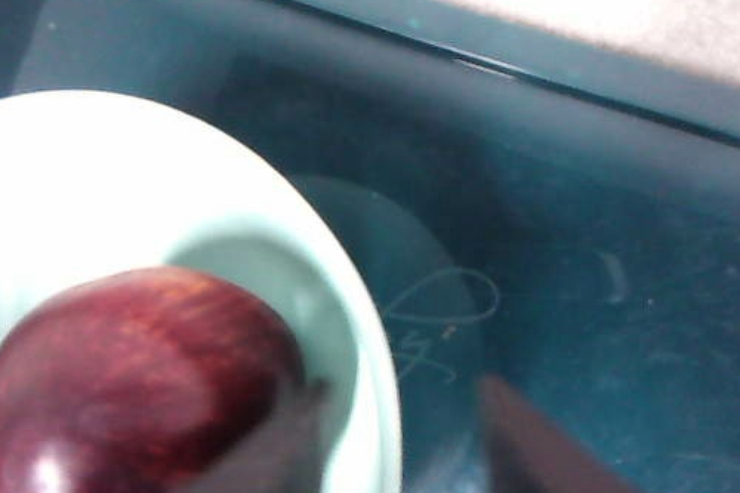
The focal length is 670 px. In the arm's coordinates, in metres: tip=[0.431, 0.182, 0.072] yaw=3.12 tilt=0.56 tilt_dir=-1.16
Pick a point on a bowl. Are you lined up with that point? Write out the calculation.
Bowl: at (54, 191)
Spot straight below the gripper: (407, 398)
Gap right in the picture: about -0.067 m
Gap up in the picture: about 0.039 m
Picture right, in the arm's axes = (cos(yaw), sin(yaw)) = (cos(3.12), sin(3.12)) = (-1.000, 0.022)
Picture up, in the arm's axes = (-sin(yaw), cos(yaw)) = (-0.022, -1.000)
Move = gap right * picture right + gap up * picture up = -0.067 * (-1.000, 0.022) + 0.039 * (-0.022, -1.000) = (0.066, -0.040) m
Target = tip + move = (0.431, 0.182) + (0.066, -0.040) = (0.497, 0.142) m
Distance to move = sqrt(0.066^2 + (-0.040)^2) = 0.077 m
Lined up (within 0.02 m)? 0.077 >= 0.02, so no
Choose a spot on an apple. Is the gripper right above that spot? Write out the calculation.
Apple: at (132, 376)
Spot straight below the gripper: (407, 398)
Gap right in the picture: about -0.038 m
Gap up in the picture: about 0.005 m
Picture right, in the arm's axes = (cos(yaw), sin(yaw)) = (cos(3.12), sin(3.12)) = (-1.000, 0.022)
Picture up, in the arm's axes = (-sin(yaw), cos(yaw)) = (-0.022, -1.000)
Move = gap right * picture right + gap up * picture up = -0.038 * (-1.000, 0.022) + 0.005 * (-0.022, -1.000) = (0.038, -0.006) m
Target = tip + move = (0.431, 0.182) + (0.038, -0.006) = (0.469, 0.176) m
Distance to move = sqrt(0.038^2 + (-0.006)^2) = 0.038 m
Lined up (within 0.02 m)? 0.038 >= 0.02, so no
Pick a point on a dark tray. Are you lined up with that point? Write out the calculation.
Dark tray: at (625, 236)
Spot straight below the gripper: (407, 398)
Gap right in the picture: about 0.041 m
Gap up in the picture: about 0.034 m
Picture right, in the arm's axes = (cos(yaw), sin(yaw)) = (cos(3.12), sin(3.12)) = (-1.000, 0.022)
Picture up, in the arm's axes = (-sin(yaw), cos(yaw)) = (-0.022, -1.000)
Move = gap right * picture right + gap up * picture up = 0.041 * (-1.000, 0.022) + 0.034 * (-0.022, -1.000) = (-0.042, -0.033) m
Target = tip + move = (0.431, 0.182) + (-0.042, -0.033) = (0.389, 0.149) m
Distance to move = sqrt((-0.042)^2 + (-0.033)^2) = 0.053 m
Lined up (within 0.02 m)? 0.053 >= 0.02, so no
